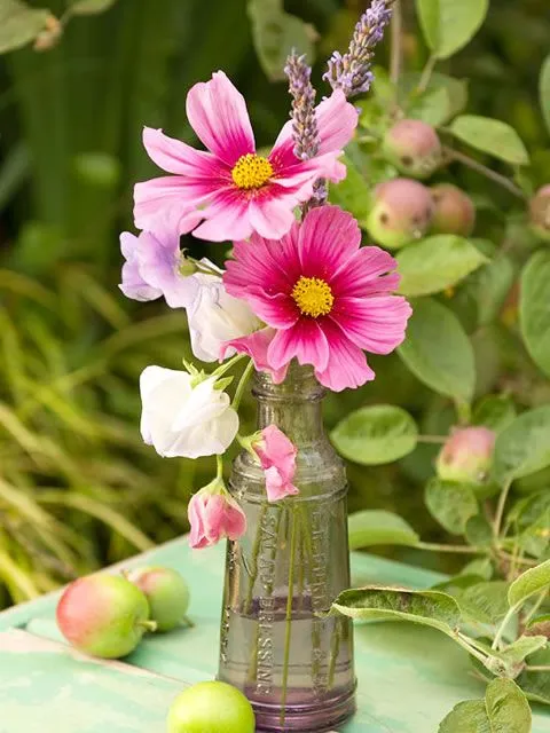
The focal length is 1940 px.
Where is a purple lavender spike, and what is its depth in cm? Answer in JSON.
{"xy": [303, 107], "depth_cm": 73.2}
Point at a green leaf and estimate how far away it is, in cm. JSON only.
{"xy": [400, 607], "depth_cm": 78.1}
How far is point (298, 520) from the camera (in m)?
0.797
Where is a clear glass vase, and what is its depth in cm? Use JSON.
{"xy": [290, 574], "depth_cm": 79.5}
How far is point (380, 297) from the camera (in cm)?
75.5
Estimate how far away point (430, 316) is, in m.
0.976
